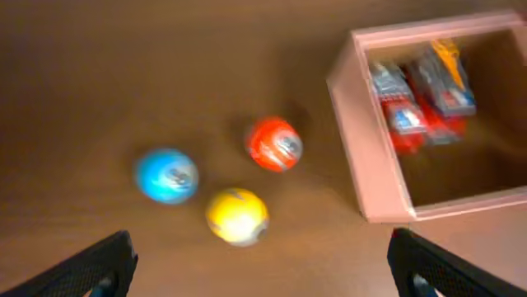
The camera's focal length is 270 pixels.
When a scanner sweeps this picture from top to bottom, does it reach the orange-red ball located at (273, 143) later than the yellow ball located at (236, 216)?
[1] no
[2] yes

[1] no

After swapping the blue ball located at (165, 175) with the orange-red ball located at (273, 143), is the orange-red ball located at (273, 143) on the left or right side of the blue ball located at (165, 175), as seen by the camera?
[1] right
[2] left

[2] left

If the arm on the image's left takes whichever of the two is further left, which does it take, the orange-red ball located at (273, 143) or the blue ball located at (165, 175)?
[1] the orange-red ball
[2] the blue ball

[2] the blue ball

